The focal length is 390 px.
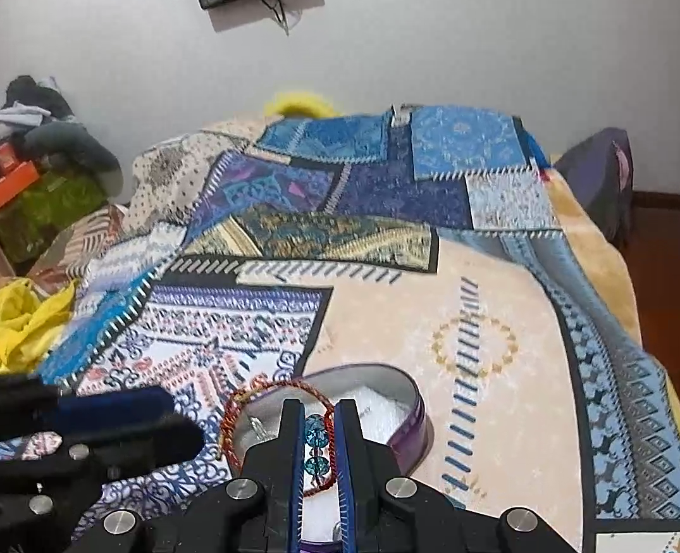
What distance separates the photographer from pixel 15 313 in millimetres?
566

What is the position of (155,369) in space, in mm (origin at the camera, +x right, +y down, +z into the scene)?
(-141, 70, 270)

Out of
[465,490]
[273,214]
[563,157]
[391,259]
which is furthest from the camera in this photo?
[563,157]

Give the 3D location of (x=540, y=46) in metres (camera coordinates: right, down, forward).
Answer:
(0.708, -0.817, 1.064)

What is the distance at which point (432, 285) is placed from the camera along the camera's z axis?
289mm

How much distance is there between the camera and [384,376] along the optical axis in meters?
0.19

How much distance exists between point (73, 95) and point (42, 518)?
1964 mm

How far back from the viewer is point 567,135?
125.0 cm

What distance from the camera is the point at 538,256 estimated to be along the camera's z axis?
0.41 meters

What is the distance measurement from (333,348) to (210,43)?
1.43 m

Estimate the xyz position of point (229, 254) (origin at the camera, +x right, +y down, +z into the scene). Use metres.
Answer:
(-0.100, -0.021, 0.347)

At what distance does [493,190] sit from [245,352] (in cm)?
45.2

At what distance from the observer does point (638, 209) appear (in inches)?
51.74

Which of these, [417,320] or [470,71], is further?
[470,71]

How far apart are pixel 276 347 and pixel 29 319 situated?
636 millimetres

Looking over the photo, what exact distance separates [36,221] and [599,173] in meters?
2.11

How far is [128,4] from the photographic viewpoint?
1.11 meters

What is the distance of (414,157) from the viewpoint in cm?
64.7

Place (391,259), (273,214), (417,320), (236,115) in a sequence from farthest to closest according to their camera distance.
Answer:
(236,115)
(273,214)
(391,259)
(417,320)

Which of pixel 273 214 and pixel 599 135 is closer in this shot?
pixel 273 214

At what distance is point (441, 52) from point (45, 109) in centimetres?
166.5

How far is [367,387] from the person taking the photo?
19.7cm

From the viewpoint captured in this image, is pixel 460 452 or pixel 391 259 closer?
pixel 460 452
